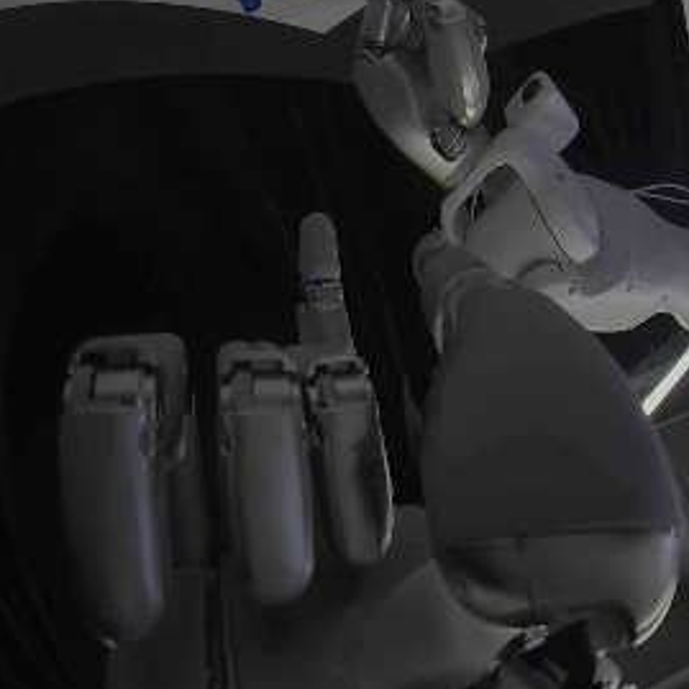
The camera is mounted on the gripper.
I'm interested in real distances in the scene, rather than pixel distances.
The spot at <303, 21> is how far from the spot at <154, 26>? Around 6.5 inches.
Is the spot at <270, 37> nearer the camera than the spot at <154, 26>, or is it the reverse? That's the spot at <154, 26>.
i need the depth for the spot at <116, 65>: I'd say 9.7 inches.
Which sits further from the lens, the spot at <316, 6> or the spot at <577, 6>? The spot at <577, 6> is farther.
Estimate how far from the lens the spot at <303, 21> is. 12.4 inches.
